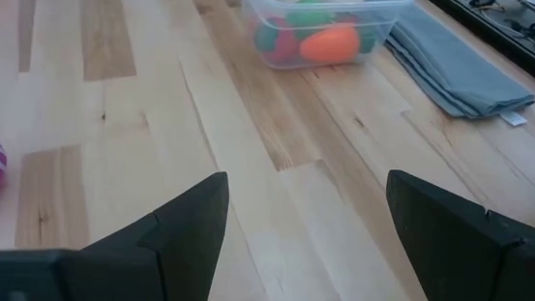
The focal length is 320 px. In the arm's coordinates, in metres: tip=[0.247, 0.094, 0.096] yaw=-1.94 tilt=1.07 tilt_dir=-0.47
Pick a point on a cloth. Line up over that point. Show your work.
Cloth: at (465, 84)
Where the gripper would land: (262, 279)
Error right in the image ≈ 0.230 m
Error up in the image ≈ 0.220 m
Image right, in the arm's axes = (cos(yaw), sin(yaw)) = (cos(-1.94), sin(-1.94)) = (-0.361, -0.933)
Image up, in the arm's axes = (-sin(yaw), cos(yaw)) = (0.933, -0.361)
Move = error right × image right + error up × image up = 0.230 × (-0.361, -0.933) + 0.220 × (0.933, -0.361) = (0.122, -0.294) m
Goal = tip + move = (0.247, 0.094) + (0.122, -0.294) = (0.369, -0.200) m
Distance to move = √(0.122² + (-0.294)²) = 0.318 m
Lined up already (within 0.02 m)? 0.318 ≥ 0.02, so no
